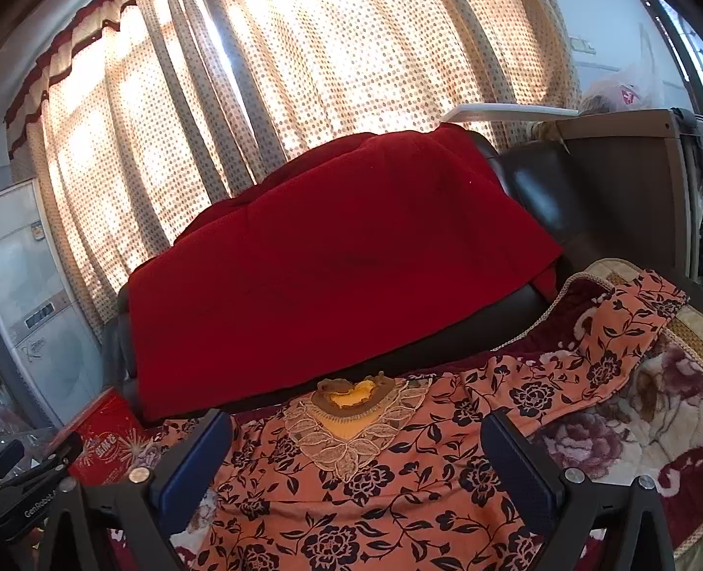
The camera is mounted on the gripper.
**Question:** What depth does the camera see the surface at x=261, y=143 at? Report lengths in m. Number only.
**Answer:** 0.882

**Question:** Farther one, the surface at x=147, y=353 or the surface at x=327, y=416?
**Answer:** surface at x=147, y=353

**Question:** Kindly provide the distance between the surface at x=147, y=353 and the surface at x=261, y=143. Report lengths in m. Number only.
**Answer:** 0.786

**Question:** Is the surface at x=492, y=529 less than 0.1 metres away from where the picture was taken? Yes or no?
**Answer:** No

